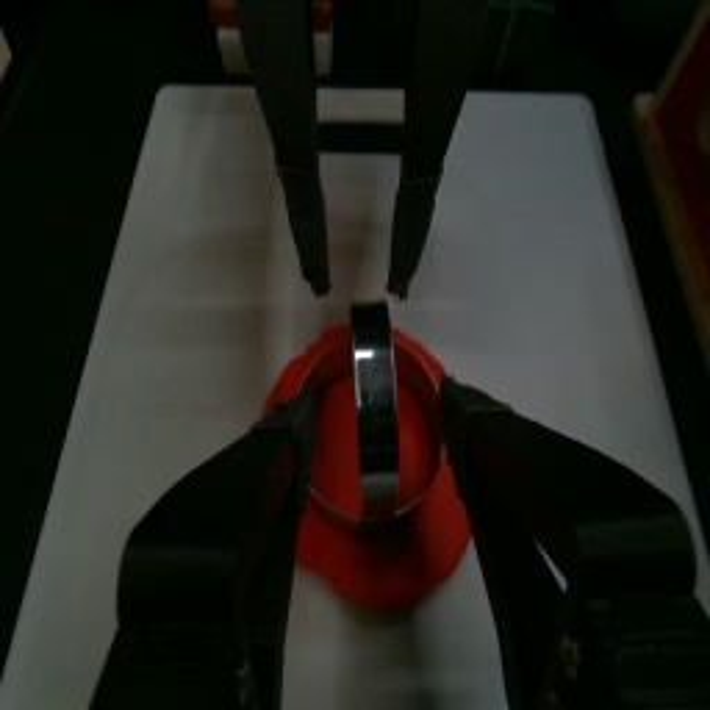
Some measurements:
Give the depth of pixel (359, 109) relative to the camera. Approximately 11.3 inches
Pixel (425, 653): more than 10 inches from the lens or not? No
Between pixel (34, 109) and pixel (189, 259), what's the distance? Approximately 5.9 inches
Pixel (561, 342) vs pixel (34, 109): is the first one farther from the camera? No
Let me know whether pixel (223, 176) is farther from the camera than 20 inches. No
